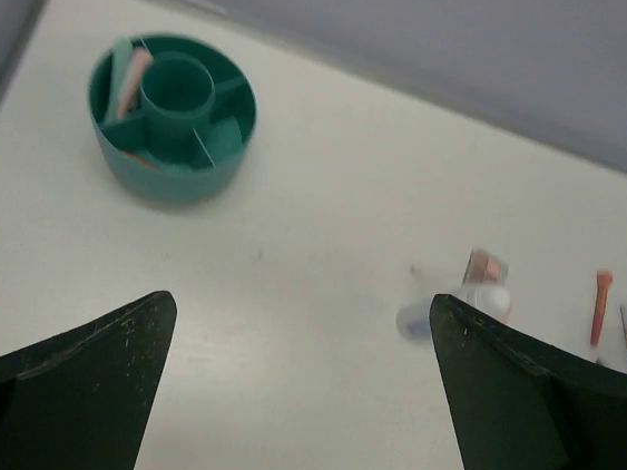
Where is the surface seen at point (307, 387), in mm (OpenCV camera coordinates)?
(-6, 159, 449)

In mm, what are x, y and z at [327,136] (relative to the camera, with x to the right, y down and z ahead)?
(19, -125, 559)

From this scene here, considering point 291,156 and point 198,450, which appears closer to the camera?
point 198,450

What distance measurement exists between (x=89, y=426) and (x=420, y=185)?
532 millimetres

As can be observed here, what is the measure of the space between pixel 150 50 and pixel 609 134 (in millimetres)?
676

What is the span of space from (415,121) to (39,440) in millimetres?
602

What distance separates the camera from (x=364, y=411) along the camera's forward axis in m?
0.459

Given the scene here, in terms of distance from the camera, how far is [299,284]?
1.583ft

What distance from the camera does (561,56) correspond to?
1.850 ft

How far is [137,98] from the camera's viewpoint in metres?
0.411

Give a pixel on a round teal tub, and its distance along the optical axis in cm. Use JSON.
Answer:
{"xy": [174, 116], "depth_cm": 37.5}

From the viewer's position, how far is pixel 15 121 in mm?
446

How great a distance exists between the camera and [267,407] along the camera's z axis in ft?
1.413

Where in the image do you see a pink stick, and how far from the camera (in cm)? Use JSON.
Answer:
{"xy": [131, 80], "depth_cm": 40.8}

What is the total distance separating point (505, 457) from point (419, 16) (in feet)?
1.865

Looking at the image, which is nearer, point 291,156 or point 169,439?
point 169,439

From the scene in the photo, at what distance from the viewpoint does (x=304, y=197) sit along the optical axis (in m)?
0.520

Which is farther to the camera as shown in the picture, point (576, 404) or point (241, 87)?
point (241, 87)

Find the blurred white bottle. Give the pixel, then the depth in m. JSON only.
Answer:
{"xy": [485, 297], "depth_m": 0.376}

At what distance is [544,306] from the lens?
0.578 meters
